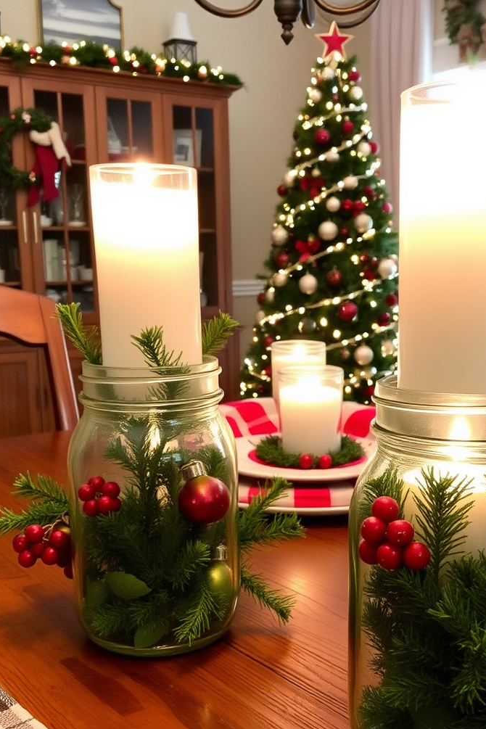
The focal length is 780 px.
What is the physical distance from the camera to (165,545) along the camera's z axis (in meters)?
0.48

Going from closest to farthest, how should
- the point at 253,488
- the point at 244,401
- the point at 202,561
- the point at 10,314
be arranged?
1. the point at 202,561
2. the point at 253,488
3. the point at 244,401
4. the point at 10,314

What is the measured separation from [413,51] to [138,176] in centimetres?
423

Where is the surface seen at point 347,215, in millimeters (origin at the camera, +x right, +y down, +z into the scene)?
(380, -539, 2855)

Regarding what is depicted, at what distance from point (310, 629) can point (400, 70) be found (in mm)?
4348

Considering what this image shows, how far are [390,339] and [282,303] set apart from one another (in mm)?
421

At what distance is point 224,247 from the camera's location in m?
3.93

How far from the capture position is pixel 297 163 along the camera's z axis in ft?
9.67

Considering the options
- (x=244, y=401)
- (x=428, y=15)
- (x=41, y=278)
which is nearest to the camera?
(x=244, y=401)

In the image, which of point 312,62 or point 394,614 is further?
point 312,62

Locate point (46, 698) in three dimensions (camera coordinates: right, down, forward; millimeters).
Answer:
(-115, 194, 452)

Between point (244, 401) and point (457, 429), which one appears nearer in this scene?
point (457, 429)

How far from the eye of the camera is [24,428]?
345 centimetres

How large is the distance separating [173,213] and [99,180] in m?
0.05

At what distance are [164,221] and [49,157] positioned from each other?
3.16 meters

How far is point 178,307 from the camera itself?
51 centimetres

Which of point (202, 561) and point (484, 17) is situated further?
point (484, 17)

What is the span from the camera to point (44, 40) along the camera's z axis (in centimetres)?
388

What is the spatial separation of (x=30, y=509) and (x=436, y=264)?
34 cm

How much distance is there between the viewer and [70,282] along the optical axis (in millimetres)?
3592

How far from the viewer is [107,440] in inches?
19.5

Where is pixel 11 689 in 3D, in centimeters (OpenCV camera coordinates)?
(-14, 19, 47)

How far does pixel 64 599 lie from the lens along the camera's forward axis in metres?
0.59
